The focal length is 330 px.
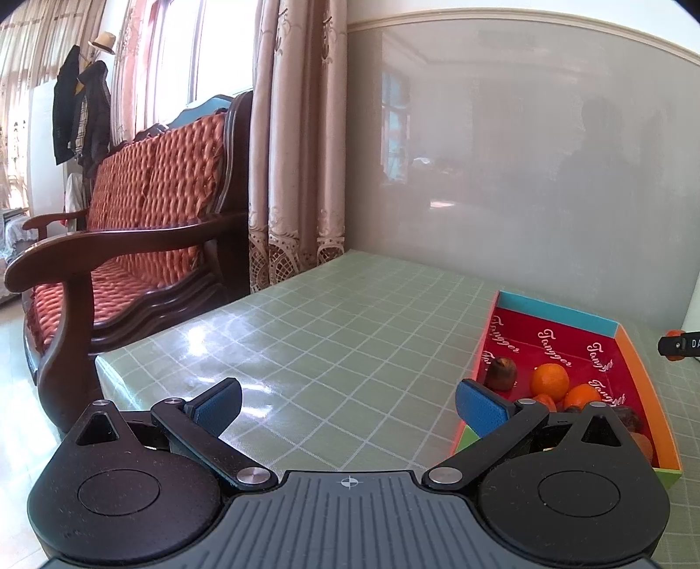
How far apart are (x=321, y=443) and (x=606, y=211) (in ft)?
1.89

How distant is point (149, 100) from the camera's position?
131.8cm

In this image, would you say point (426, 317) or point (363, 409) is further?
point (426, 317)

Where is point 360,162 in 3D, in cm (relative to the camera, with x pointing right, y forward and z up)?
(2.4, 67.2, 30.7)

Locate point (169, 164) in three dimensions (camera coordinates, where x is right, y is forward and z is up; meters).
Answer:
(-0.566, 0.848, 0.433)

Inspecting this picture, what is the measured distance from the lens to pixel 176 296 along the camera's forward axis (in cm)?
68.1

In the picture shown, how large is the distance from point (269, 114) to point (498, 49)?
476mm

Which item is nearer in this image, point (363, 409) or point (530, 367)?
point (363, 409)

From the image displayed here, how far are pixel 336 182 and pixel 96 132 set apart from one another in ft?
5.82

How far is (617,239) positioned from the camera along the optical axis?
42.6 centimetres

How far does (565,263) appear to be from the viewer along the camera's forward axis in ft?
1.64

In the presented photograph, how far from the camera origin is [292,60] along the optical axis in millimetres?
517

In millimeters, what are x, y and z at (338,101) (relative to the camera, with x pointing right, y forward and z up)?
(-23, 581, 412)

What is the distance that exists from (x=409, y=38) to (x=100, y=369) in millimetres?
776

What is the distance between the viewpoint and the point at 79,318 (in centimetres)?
45.5

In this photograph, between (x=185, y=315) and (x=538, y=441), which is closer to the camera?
(x=538, y=441)

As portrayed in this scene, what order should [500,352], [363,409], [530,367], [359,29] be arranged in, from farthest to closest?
1. [359,29]
2. [500,352]
3. [530,367]
4. [363,409]

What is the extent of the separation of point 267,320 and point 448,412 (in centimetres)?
23.6

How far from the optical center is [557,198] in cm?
47.3

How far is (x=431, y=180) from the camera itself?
60.1 cm

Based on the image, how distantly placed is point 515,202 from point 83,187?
231.4 cm

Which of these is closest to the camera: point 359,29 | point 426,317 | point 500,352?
point 500,352

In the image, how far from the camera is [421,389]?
0.28 m
